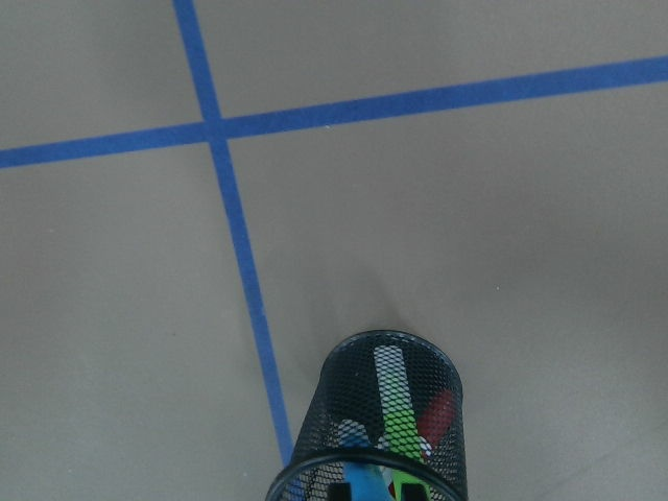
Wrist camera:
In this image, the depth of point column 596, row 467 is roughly 0.274 m.
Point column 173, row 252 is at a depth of 0.273 m.
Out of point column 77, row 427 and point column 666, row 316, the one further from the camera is point column 77, row 427.
